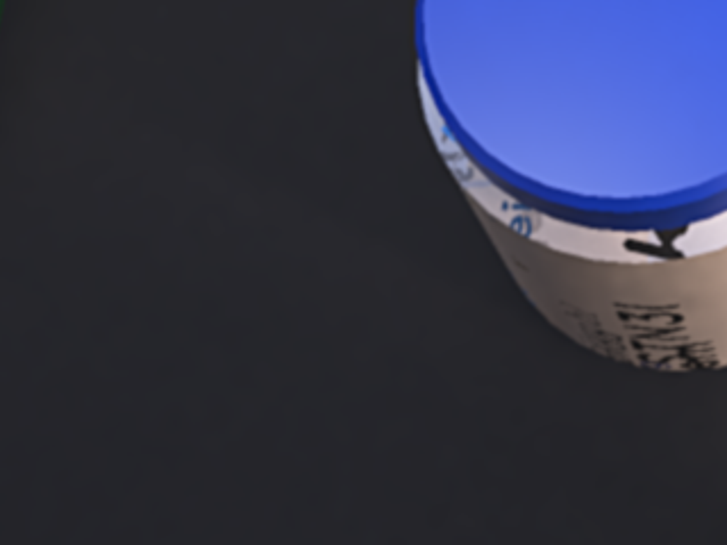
**What distance is the jar at pixel (657, 85) from the camera at in m? A rough figure will do.**
about 0.35m

**How far away does pixel (253, 509) sit from the point where this was shot in m? A rough figure will do.**
about 0.45m

**What's the distance from my viewpoint to pixel (205, 178) in m? A rough figure will do.**
about 0.48m

**So how far away from us is pixel (634, 48) in this picture in m? A rough figure will do.**
about 0.35m

**Out of pixel (432, 173) and pixel (714, 266), which one is the farther away?**
pixel (432, 173)

**Pixel (107, 346) is it farther from camera than pixel (435, 82)? (Y/N)**
Y

**Estimate, in the real 3D scene, the distance from pixel (253, 509) to the jar at pixel (657, 85). Answer in m. A rough figure will do.**
about 0.15m

